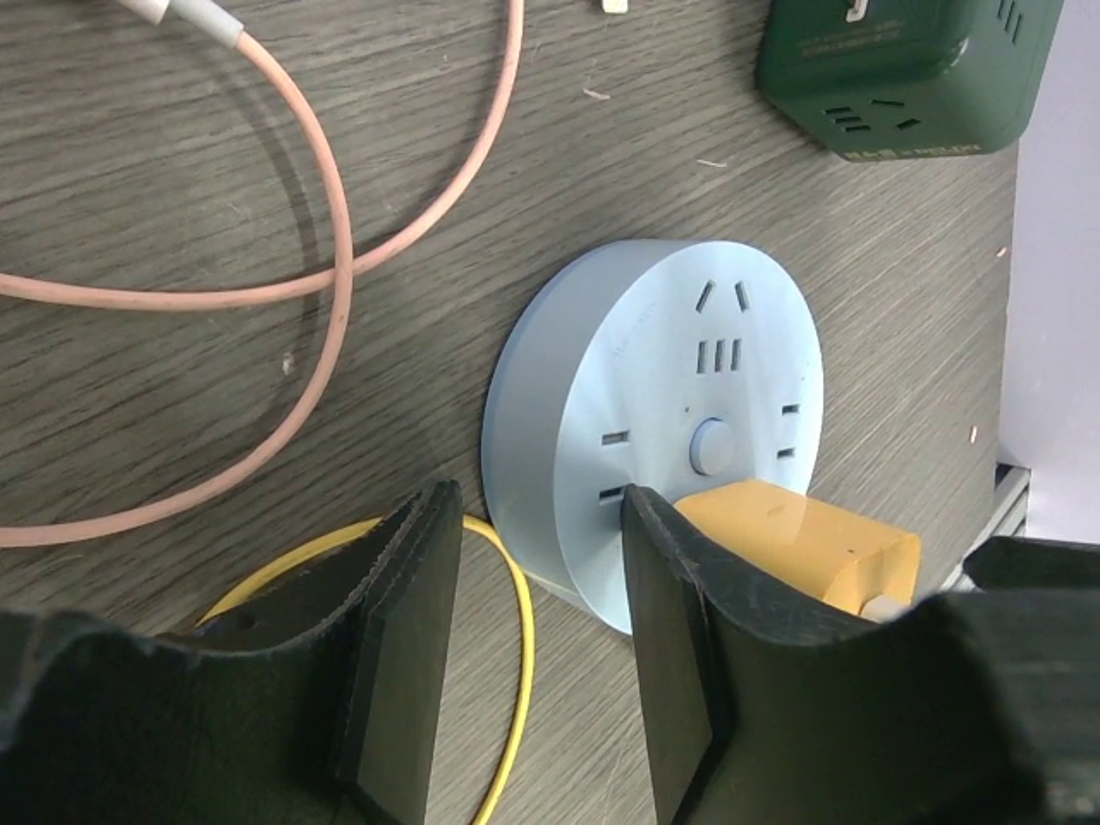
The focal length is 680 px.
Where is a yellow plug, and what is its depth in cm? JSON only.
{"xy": [846, 559], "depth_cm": 13.1}
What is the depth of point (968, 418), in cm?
37.1
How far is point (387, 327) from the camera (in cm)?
13.8
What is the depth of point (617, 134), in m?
0.166
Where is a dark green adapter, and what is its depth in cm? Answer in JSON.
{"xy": [884, 78], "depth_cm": 16.8}
